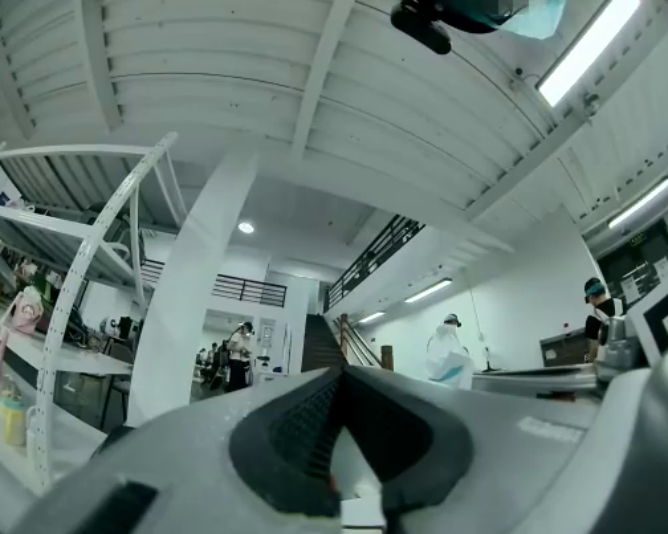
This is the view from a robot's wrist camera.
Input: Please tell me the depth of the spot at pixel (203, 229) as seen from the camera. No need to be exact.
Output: 1.0 m from the camera.
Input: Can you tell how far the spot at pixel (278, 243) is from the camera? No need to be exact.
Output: I'd estimate 6.9 m.
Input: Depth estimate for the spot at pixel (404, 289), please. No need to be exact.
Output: I'd say 4.1 m.
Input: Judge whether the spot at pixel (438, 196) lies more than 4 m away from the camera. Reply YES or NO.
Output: NO.
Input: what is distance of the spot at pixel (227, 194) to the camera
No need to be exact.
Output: The camera is 1.1 m from the spot at pixel (227, 194).
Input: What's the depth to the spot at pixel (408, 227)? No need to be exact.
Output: The spot at pixel (408, 227) sits about 3.6 m away.
